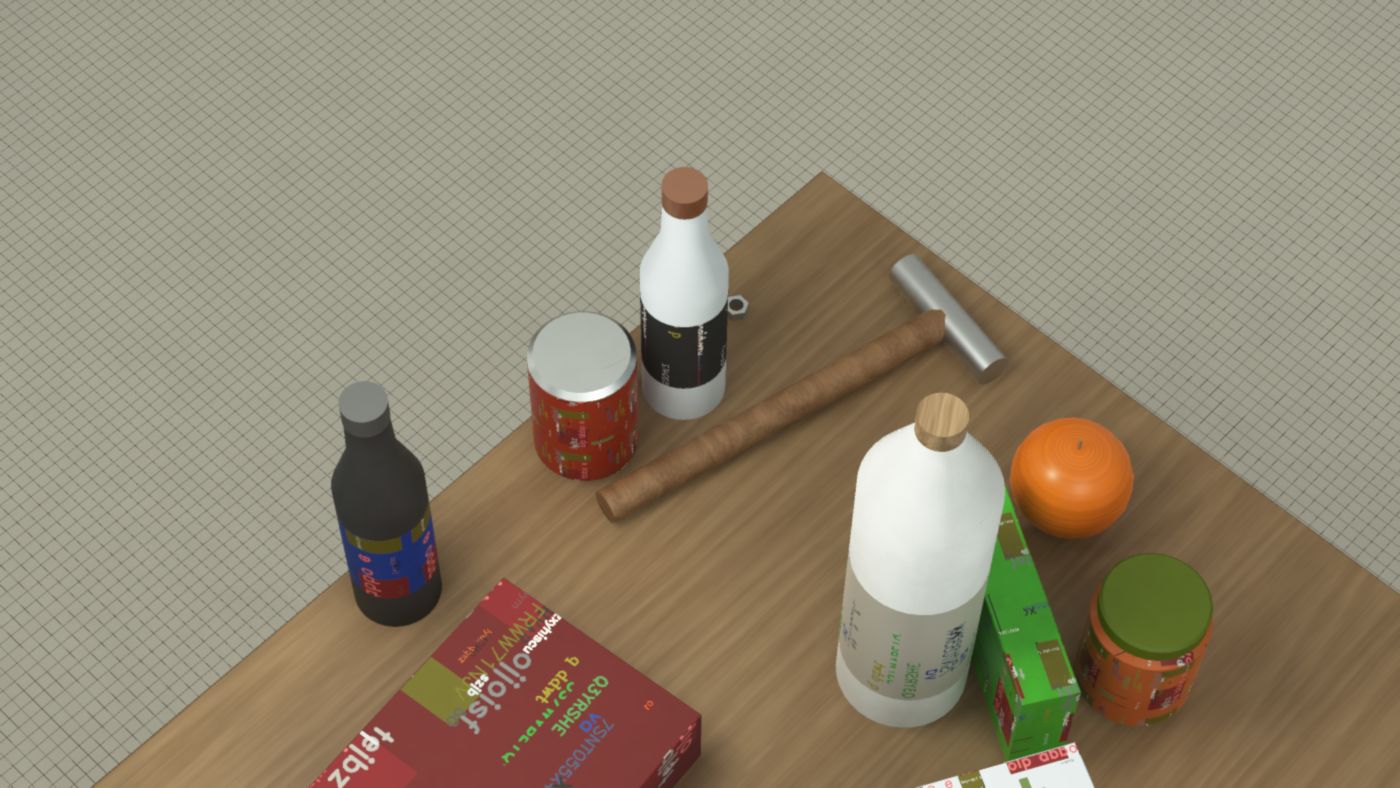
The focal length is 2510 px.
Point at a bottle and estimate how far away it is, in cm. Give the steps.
Pixel: (684, 304)
Opposite edges: (640, 293), (727, 293)
Apparent span = 727 - 640 = 87 px
Physical span ~ 5.8 cm
Distance = focal length * physical span / apparent span = 2510 * 5.8 / 87 = 167.3 cm
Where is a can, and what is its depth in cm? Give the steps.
Pixel: (583, 395)
Opposite edges: (530, 397), (637, 395)
Apparent span = sqrt((637 - 530)**2 + (397 - 395)**2) = 107 px
Physical span ~ 7.2 cm
Distance = focal length * physical span / apparent span = 2510 * 7.2 / 107 = 168.9 cm
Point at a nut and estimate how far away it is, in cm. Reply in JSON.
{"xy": [740, 303], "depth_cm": 184.3}
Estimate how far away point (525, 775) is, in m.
1.57
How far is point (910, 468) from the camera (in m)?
1.45
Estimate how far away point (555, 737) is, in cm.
158.6
